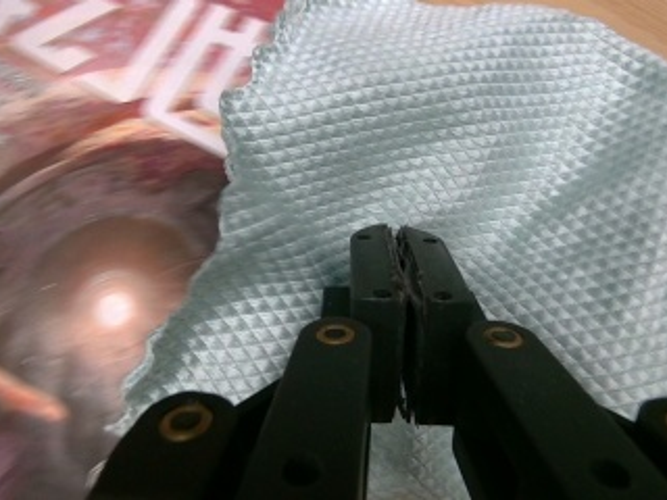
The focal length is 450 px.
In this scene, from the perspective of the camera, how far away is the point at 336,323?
72 mm

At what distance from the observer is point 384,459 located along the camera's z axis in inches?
3.42

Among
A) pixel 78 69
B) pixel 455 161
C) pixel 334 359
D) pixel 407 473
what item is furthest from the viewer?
pixel 78 69

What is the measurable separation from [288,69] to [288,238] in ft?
0.14

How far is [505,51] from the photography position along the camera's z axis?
11.4 centimetres

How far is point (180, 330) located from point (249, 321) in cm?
1.5

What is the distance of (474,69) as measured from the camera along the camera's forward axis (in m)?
0.11

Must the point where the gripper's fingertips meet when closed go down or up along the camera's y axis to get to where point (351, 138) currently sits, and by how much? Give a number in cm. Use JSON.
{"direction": "up", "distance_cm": 3.2}

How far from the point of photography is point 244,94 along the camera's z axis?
10.7 centimetres

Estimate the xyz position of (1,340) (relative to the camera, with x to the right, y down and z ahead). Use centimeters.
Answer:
(-8.4, 2.3, 11.8)

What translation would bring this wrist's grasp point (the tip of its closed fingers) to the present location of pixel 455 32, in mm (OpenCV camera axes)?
(17, -63, 4)

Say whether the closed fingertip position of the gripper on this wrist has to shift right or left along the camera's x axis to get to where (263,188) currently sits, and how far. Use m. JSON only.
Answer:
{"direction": "left", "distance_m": 0.030}

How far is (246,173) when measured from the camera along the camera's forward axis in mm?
103

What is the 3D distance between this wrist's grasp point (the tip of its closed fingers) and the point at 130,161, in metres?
0.08

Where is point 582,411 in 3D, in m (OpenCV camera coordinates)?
(0.029, 0.019, 0.052)

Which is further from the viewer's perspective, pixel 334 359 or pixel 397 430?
pixel 397 430

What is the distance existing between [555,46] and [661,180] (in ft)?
0.14

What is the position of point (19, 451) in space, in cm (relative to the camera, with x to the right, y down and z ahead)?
(-7.6, 4.9, 11.3)

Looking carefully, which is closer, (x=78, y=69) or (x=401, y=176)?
(x=401, y=176)

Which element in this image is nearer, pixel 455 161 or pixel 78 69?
pixel 455 161

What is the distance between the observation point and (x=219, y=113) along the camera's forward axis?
126 millimetres

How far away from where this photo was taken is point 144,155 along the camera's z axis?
0.13 meters

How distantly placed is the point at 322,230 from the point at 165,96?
0.07 m

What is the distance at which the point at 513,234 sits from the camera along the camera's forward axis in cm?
10.3

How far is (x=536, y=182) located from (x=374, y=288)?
0.06m

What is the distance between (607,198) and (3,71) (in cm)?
16.6

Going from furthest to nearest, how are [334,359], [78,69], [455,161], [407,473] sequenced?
1. [78,69]
2. [455,161]
3. [407,473]
4. [334,359]
